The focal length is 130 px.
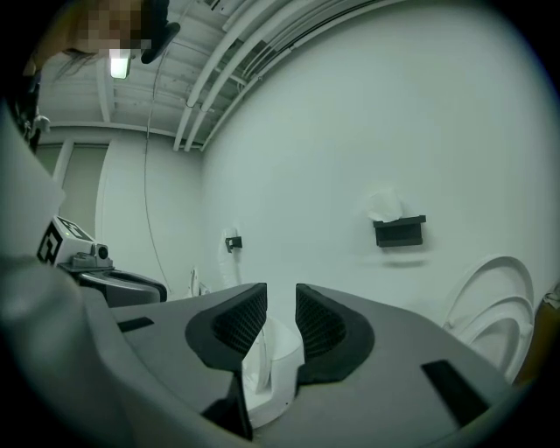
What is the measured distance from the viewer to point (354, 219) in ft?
1.69

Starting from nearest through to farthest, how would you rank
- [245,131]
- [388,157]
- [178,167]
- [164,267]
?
[388,157] → [245,131] → [164,267] → [178,167]

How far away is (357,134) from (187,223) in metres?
2.19

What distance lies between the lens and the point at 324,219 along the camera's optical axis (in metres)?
0.61

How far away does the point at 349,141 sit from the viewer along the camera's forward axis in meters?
0.51

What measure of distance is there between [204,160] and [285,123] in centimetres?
177.9

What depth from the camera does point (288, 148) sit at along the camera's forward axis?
0.75m

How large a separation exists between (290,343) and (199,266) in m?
1.82

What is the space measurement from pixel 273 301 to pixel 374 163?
1.01m

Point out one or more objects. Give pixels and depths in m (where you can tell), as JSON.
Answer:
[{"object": "black holder", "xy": [399, 230], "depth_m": 0.384}, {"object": "white wall", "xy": [349, 131], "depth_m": 0.502}, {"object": "open-lid toilet", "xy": [491, 305]}]

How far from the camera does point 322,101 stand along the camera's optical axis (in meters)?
0.57

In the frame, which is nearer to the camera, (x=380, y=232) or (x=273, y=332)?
(x=380, y=232)

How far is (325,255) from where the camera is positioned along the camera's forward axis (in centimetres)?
61.2

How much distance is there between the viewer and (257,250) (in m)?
0.97

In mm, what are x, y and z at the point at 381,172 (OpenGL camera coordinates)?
(401, 192, -432)

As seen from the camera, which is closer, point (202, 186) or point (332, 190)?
point (332, 190)

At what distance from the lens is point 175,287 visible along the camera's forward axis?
4.869ft

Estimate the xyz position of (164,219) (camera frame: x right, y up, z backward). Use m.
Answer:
(-1.648, 0.030, -1.538)
